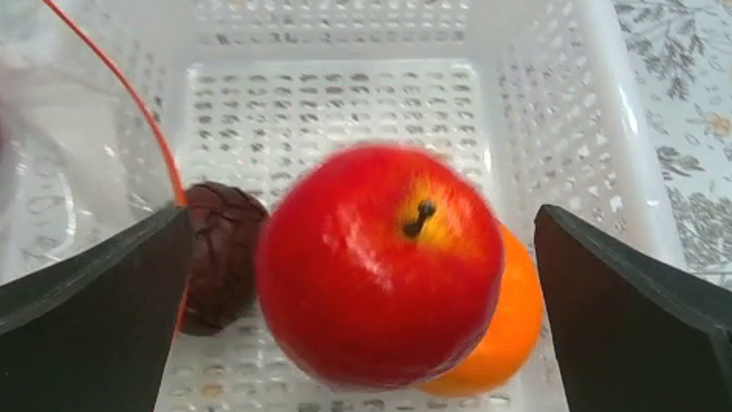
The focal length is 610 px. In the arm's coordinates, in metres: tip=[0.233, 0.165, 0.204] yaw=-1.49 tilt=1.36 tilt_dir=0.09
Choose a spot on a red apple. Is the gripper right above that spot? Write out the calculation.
Red apple: pixel (383, 253)
Going straight down, the gripper lands at: (361, 234)
Error right in the image ~ 0.006 m
Error up in the image ~ -0.004 m
Image right, in the arm's axes = (cos(yaw), sin(yaw)) = (cos(-1.49), sin(-1.49)) = (0.081, -0.997)
Image up, in the arm's axes = (-sin(yaw), cos(yaw)) = (0.997, 0.081)
Move = error right * image right + error up * image up = 0.006 * (0.081, -0.997) + (-0.004) * (0.997, 0.081) = (-0.004, -0.006) m
New position = tip + move = (0.233, 0.165) + (-0.004, -0.006) = (0.229, 0.159) m
Length of the move = sqrt((-0.004)**2 + (-0.006)**2) = 0.007 m
Lined up (within 0.02 m)? 0.007 < 0.02, so yes
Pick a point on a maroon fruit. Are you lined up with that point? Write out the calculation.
Maroon fruit: pixel (228, 216)
Going straight down, the gripper lands at: (361, 234)
Error right in the image ~ -0.062 m
Error up in the image ~ 0.048 m
Image right, in the arm's axes = (cos(yaw), sin(yaw)) = (cos(-1.49), sin(-1.49)) = (0.081, -0.997)
Image up, in the arm's axes = (-sin(yaw), cos(yaw)) = (0.997, 0.081)
Move = error right * image right + error up * image up = -0.062 * (0.081, -0.997) + 0.048 * (0.997, 0.081) = (0.043, 0.066) m
New position = tip + move = (0.233, 0.165) + (0.043, 0.066) = (0.276, 0.231) m
Length of the move = sqrt(0.043**2 + 0.066**2) = 0.079 m
Lined up (within 0.02 m)? 0.079 >= 0.02, so no
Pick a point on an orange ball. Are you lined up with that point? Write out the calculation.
Orange ball: pixel (509, 339)
Going straight down, the gripper lands at: (361, 234)
Error right in the image ~ 0.061 m
Error up in the image ~ -0.006 m
Image right, in the arm's axes = (cos(yaw), sin(yaw)) = (cos(-1.49), sin(-1.49)) = (0.081, -0.997)
Image up, in the arm's axes = (-sin(yaw), cos(yaw)) = (0.997, 0.081)
Move = error right * image right + error up * image up = 0.061 * (0.081, -0.997) + (-0.006) * (0.997, 0.081) = (-0.001, -0.061) m
New position = tip + move = (0.233, 0.165) + (-0.001, -0.061) = (0.232, 0.104) m
Length of the move = sqrt((-0.001)**2 + (-0.061)**2) = 0.061 m
Lined up (within 0.02 m)? 0.061 >= 0.02, so no
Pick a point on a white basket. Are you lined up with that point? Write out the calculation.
White basket: pixel (290, 25)
Going straight down, the gripper lands at: (361, 234)
Error right in the image ~ -0.047 m
Error up in the image ~ 0.179 m
Image right, in the arm's axes = (cos(yaw), sin(yaw)) = (cos(-1.49), sin(-1.49)) = (0.081, -0.997)
Image up, in the arm's axes = (-sin(yaw), cos(yaw)) = (0.997, 0.081)
Move = error right * image right + error up * image up = -0.047 * (0.081, -0.997) + 0.179 * (0.997, 0.081) = (0.175, 0.061) m
New position = tip + move = (0.233, 0.165) + (0.175, 0.061) = (0.408, 0.226) m
Length of the move = sqrt(0.175**2 + 0.061**2) = 0.185 m
Lined up (within 0.02 m)? 0.185 >= 0.02, so no
